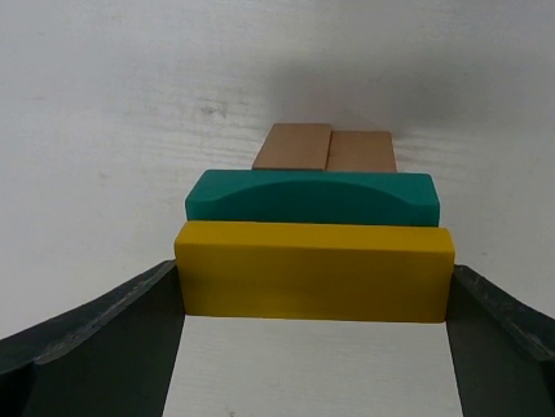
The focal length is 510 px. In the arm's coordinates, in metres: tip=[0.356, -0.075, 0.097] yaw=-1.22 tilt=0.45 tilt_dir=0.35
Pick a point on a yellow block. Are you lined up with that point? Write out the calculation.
Yellow block: pixel (330, 272)
Spot straight below the gripper: (316, 274)
Offset right in the image ≈ 0.004 m
Offset up in the image ≈ 0.006 m
Image right, in the arm's axes = (cos(yaw), sin(yaw)) = (cos(-1.22), sin(-1.22)) = (0.344, -0.939)
Image up, in the arm's axes = (-sin(yaw), cos(yaw)) = (0.939, 0.344)
Move = offset right * image right + offset up * image up = 0.004 * (0.344, -0.939) + 0.006 * (0.939, 0.344) = (0.007, -0.002) m
Target = tip + move = (0.356, -0.075) + (0.007, -0.002) = (0.363, -0.077) m
Length of the move = sqrt(0.007^2 + (-0.002)^2) = 0.007 m
Lined up (within 0.02 m)? 0.007 < 0.02, so yes
